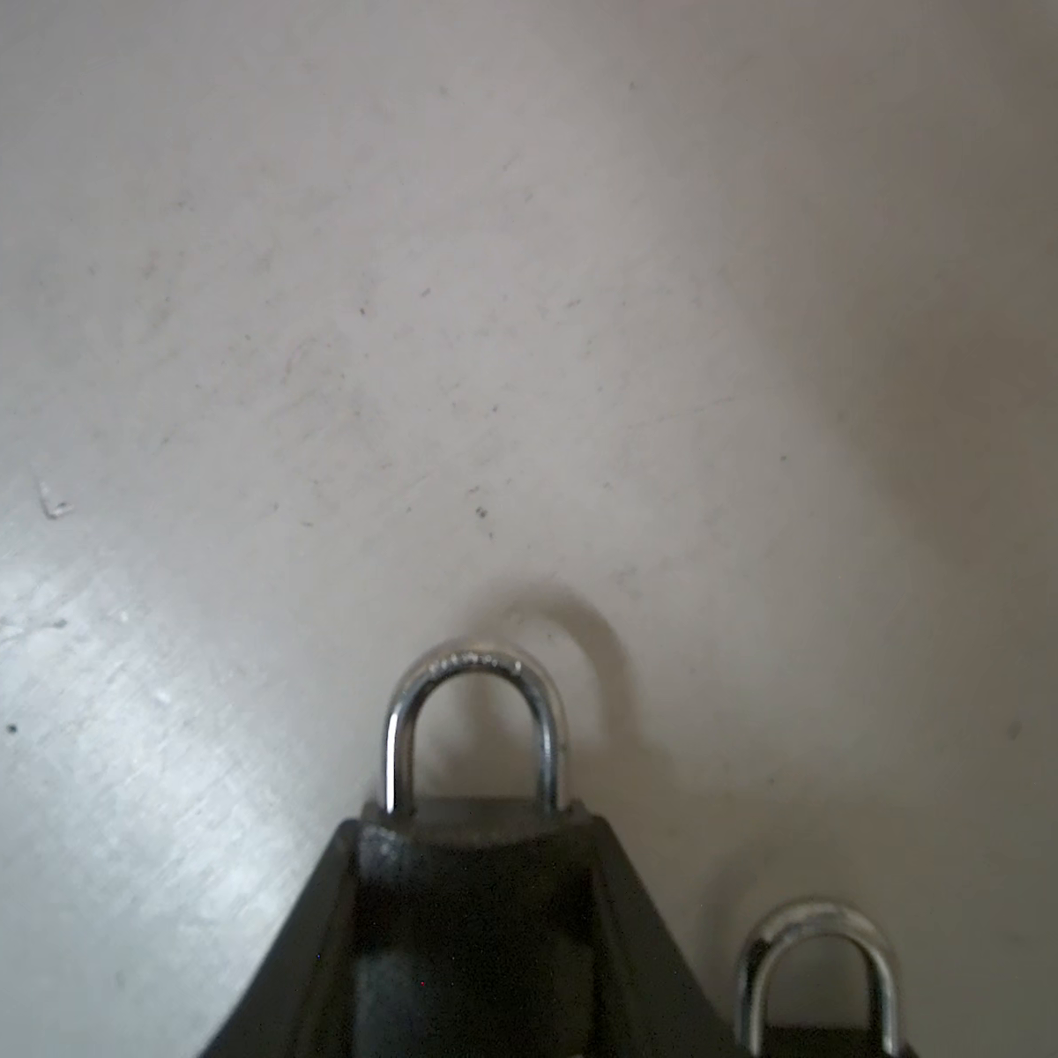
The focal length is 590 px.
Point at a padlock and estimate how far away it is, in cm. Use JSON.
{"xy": [803, 920], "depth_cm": 10.1}
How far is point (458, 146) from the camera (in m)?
0.102
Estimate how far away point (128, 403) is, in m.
0.100
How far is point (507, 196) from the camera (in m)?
0.102
